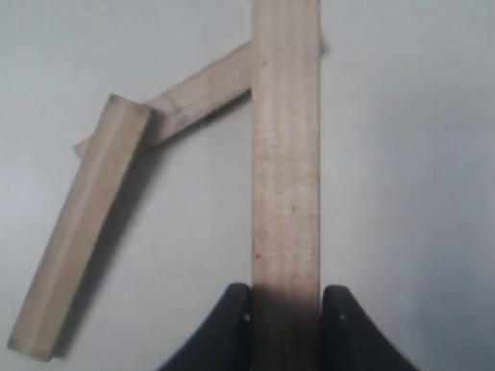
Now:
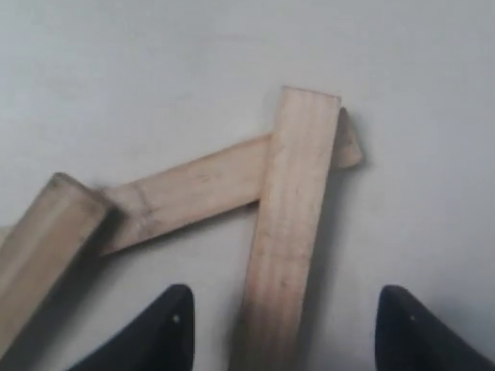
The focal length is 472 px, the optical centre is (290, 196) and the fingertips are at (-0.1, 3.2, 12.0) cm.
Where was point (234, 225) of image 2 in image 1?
[245, 108]
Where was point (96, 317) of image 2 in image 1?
[155, 199]
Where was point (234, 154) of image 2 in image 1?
[230, 56]
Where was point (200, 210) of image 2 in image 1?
[215, 103]
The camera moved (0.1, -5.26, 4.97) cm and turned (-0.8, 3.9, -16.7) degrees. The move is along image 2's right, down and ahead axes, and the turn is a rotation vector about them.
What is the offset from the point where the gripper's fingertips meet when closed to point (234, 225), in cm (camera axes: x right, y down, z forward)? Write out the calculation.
Same point in image 1: (245, 108)
Lens distortion: small
With the camera's turn undone = (245, 108) rotated by (0.8, -3.9, 16.7) degrees = (241, 87)
Shift in y = 87 - 225 = -138 px
Pixels from centre = 87 - 196 = -109 px
Depth = (focal length · move down - pixels from centre · move ahead) / shift = (472 · (-5.26) - (-109) · 4.97) / (-138) = (-2482.72 - (-541.73)) / (-138) = -1940.99 / (-138) = 14.1 cm
Right of the camera = (x - centre x) · depth / focal length = (234 - 290) · 14.1 / 472 = -1.7 cm
Down from the camera = (y - centre y) · depth / focal length = (225 - 196) · 14.1 / 472 = 0.9 cm
Offset = (right, down, depth) - fingertips = (-1.7, 0.9, 14.1) - (-0.1, 3.2, 12.0) = (-1.6, -2.3, 2.1) cm
Between the fingers? no
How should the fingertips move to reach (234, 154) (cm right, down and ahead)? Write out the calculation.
Same point in image 1: (230, 56)
Lens distortion: small
With the camera's turn undone = (230, 56) rotated by (0.8, -3.9, 16.7) degrees = (242, 32)
Shift in y = 32 - 154 = -122 px
Pixels from centre = 32 - 196 = -164 px
Depth = (focal length · move down - pixels from centre · move ahead) / shift = (472 · (-5.26) - (-164) · 4.97) / (-122) = (-2482.72 - (-815.08)) / (-122) = -1667.64 / (-122) = 13.7 cm
Right of the camera = (x - centre x) · depth / focal length = (234 - 290) · 13.7 / 472 = -1.6 cm
Down from the camera = (y - centre y) · depth / focal length = (154 - 196) · 13.7 / 472 = -1.2 cm
Offset = (right, down, depth) - fingertips = (-1.6, -1.2, 13.7) - (-0.1, 3.2, 12.0) = (-1.5, -4.4, 1.7) cm
Between the fingers? no
